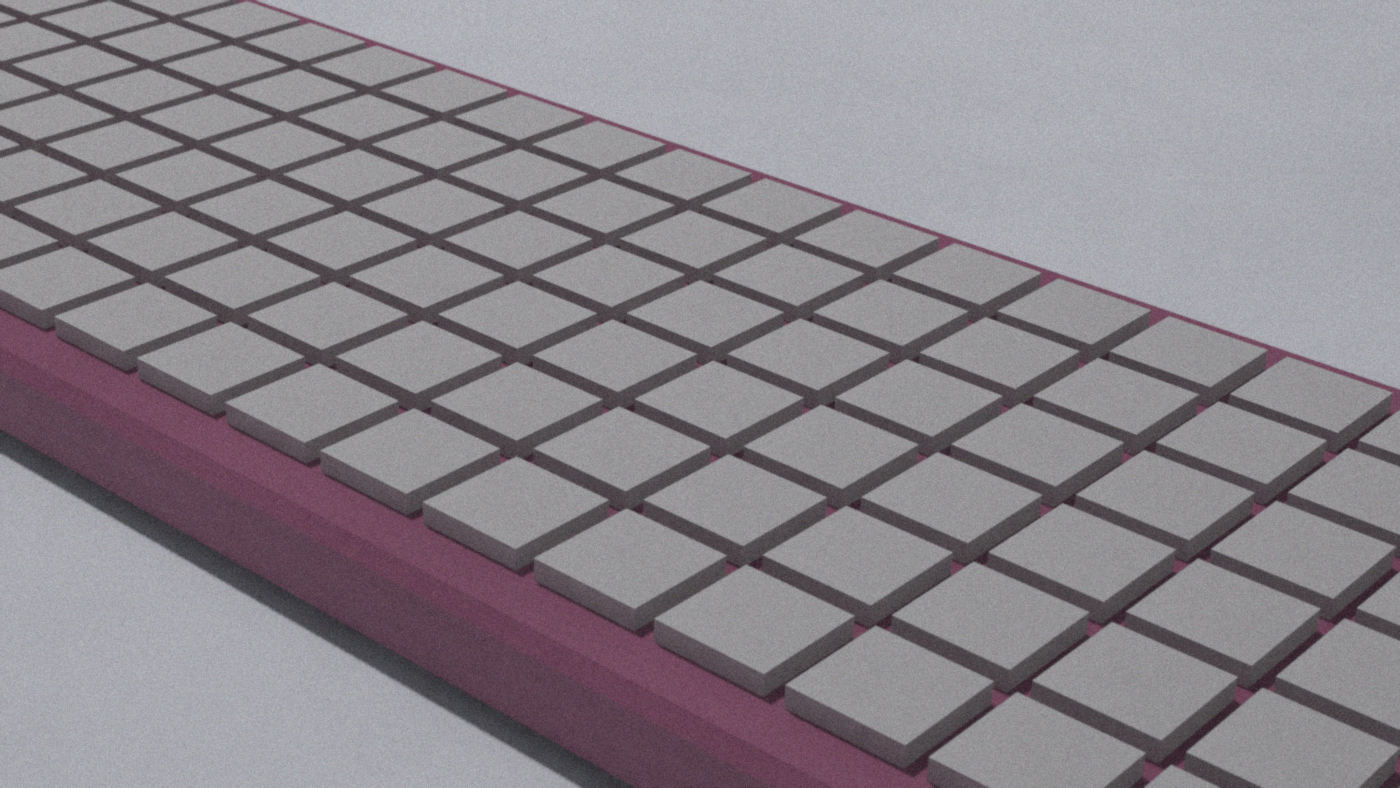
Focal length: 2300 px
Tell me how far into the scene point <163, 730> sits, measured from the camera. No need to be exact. 27 cm
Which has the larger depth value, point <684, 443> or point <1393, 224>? point <1393, 224>
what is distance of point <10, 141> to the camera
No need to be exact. 38 cm
